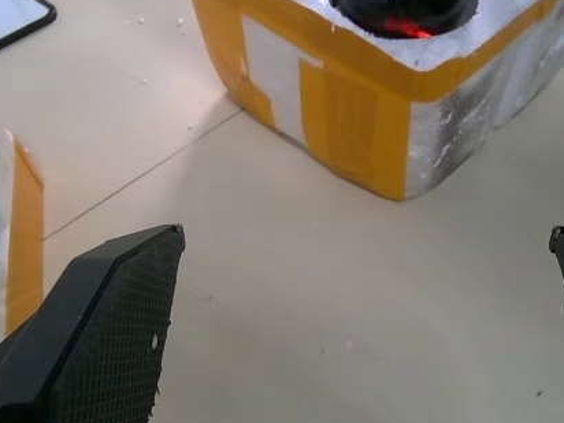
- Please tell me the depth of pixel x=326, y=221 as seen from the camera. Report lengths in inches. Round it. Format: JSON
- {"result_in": 11}
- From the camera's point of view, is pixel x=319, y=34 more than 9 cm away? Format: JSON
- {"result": true}
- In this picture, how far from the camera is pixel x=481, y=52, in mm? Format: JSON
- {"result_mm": 205}
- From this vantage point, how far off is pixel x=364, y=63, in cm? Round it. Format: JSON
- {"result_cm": 21}
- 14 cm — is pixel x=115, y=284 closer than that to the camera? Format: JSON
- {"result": true}
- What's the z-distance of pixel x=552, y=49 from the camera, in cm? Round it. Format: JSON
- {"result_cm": 27}
